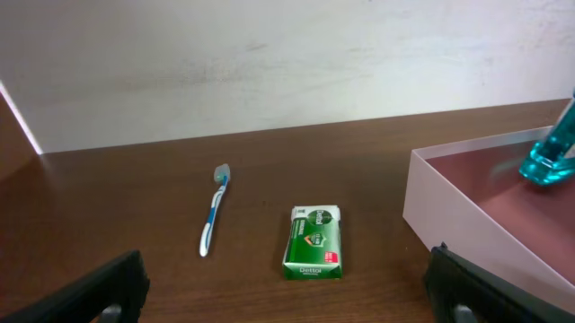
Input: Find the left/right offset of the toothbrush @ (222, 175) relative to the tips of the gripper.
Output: Approximately 4.1 in left.
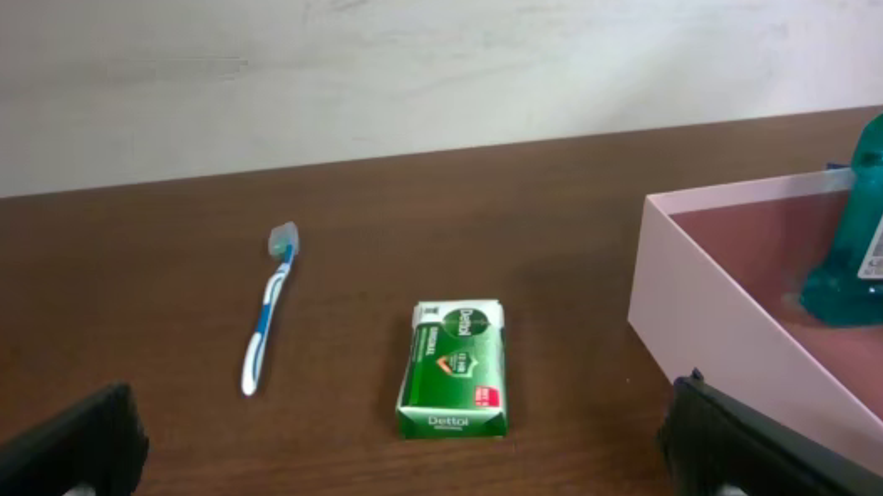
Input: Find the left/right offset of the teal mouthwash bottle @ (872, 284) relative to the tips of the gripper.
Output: Approximately 10.3 in right.
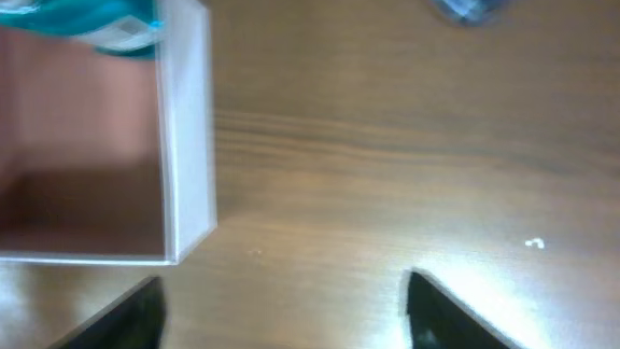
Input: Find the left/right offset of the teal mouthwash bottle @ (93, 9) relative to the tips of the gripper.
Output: Approximately 3.8 in left.
